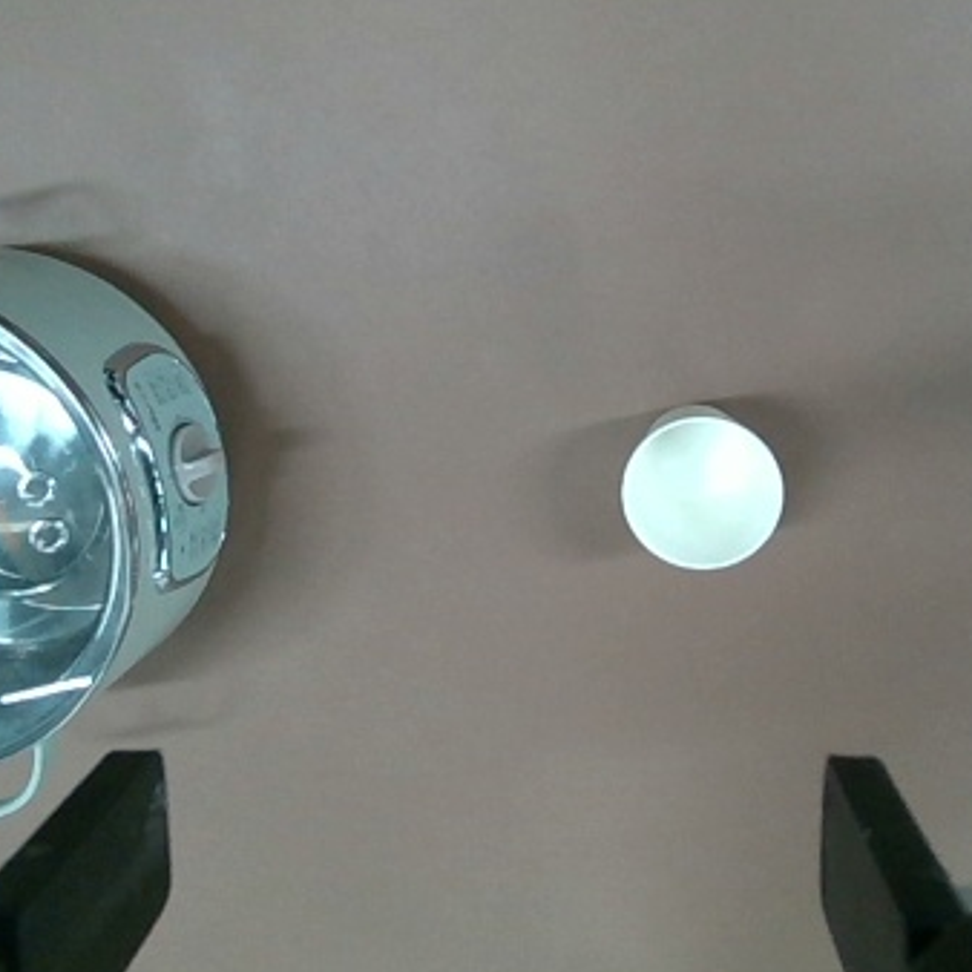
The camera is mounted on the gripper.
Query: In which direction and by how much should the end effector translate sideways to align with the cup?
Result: right 0.078 m
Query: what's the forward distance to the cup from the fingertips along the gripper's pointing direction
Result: 0.375 m
